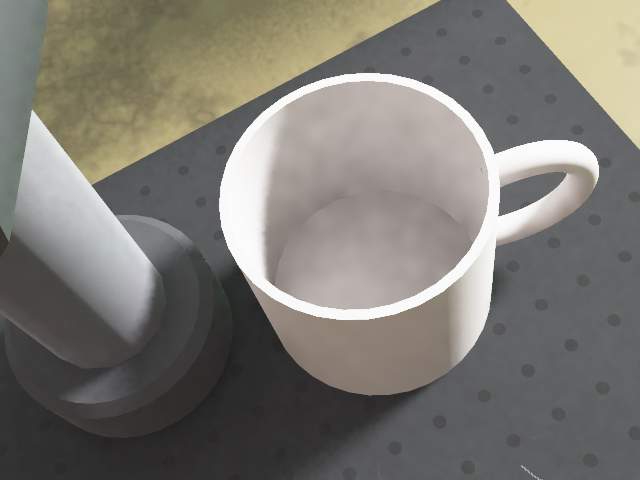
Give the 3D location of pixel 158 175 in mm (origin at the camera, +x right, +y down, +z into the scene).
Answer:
(-67, -27, 355)

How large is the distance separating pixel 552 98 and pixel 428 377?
12.9 centimetres

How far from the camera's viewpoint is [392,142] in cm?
29.8

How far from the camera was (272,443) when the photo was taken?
0.298 m

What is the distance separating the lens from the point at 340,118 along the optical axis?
0.286 metres

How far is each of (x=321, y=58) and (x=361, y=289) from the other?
0.113 metres

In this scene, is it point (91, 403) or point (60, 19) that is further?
point (60, 19)

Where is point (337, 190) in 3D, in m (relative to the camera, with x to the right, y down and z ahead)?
(0.007, -0.019, 0.326)

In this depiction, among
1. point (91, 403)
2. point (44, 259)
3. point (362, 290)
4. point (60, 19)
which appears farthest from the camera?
point (60, 19)

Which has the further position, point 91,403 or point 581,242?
point 581,242

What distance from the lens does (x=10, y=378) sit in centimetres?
32.4

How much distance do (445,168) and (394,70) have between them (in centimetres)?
8.2

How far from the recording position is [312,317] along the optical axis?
238 millimetres

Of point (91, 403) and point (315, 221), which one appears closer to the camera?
point (91, 403)

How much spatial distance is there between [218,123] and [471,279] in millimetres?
157

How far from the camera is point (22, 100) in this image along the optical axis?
0.183 meters

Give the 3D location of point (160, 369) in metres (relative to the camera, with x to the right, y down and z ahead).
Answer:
(-0.052, 0.042, 0.279)

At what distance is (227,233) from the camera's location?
25.1 centimetres

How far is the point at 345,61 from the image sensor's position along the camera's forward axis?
1.202 ft

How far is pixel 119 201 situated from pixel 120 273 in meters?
0.106

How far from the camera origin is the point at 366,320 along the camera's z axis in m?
0.234

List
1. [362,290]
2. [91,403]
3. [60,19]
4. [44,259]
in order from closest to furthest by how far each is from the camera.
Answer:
[44,259] < [91,403] < [362,290] < [60,19]

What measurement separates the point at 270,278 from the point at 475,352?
0.078m
